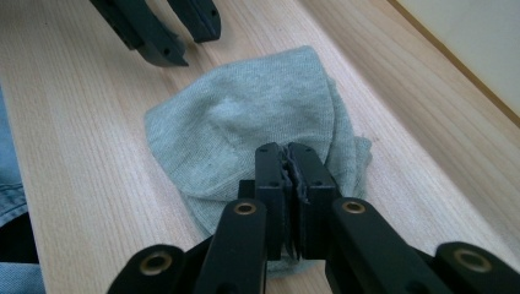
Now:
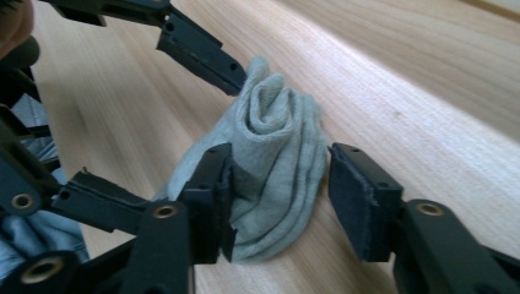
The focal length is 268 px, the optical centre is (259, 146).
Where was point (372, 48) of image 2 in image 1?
[368, 73]
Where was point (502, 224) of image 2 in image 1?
[430, 249]
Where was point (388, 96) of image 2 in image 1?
[372, 121]
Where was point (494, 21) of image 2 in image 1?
[465, 84]
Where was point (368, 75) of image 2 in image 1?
[360, 96]
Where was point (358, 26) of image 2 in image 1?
[361, 48]
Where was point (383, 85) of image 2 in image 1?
[370, 109]
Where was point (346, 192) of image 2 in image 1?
on the gripper
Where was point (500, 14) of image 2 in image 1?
[471, 80]
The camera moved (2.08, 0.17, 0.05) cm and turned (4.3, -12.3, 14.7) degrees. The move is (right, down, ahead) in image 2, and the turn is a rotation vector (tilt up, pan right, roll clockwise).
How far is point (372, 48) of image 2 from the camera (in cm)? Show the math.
Match in image 1: (368, 73)
Lens distortion: small
Corrected for the turn = (368, 73) rotated by (-4.3, 12.3, -14.7) degrees = (416, 52)
Disparity in x = 416 − 372 = 44 px
Pixels from centre = 416 − 259 = 157 px
Depth = (focal length × move right − pixels from centre × move ahead) ÷ disparity = (268 × 2.08 − 157 × 0.05) ÷ 44 = (557.44 − 7.85) ÷ 44 = 549.59 ÷ 44 = 12.5 cm
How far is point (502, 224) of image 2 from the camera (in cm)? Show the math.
Match in image 1: (430, 249)
Lens distortion: small
Corrected for the turn = (430, 249) rotated by (-4.3, 12.3, -14.7) degrees = (563, 229)
Disparity in x = 563 − 502 = 61 px
Pixels from centre = 563 − 259 = 304 px
Depth = (focal length × move right − pixels from centre × move ahead) ÷ disparity = (268 × 2.08 − 304 × 0.05) ÷ 61 = (557.44 − 15.2) ÷ 61 = 542.24 ÷ 61 = 8.9 cm
